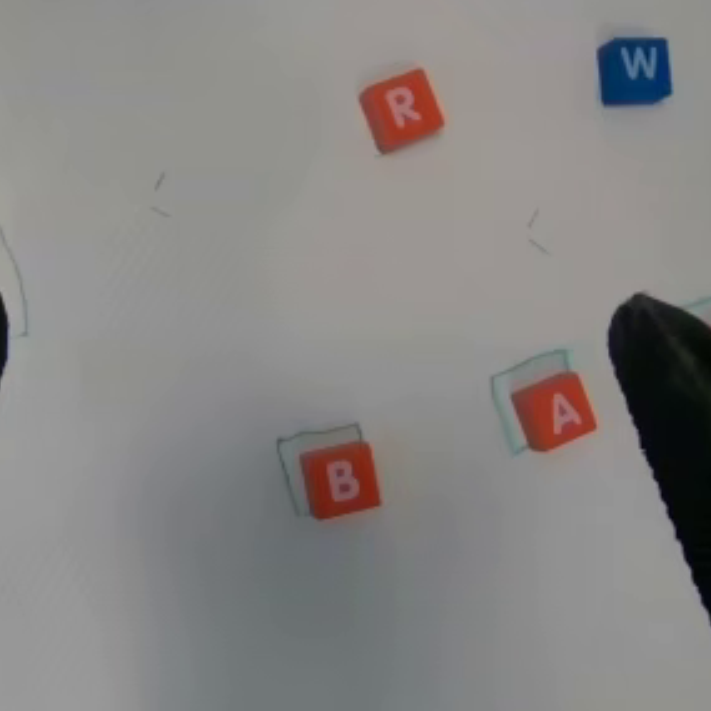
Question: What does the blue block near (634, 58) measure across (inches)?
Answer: 1.4 inches

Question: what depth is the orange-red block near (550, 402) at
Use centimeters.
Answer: 38.2 centimeters

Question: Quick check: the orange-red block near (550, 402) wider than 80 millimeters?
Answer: no

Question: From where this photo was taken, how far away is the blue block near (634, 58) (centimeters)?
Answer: 39.5 centimeters

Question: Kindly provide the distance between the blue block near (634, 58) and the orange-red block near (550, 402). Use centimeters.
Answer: 17.6 centimeters

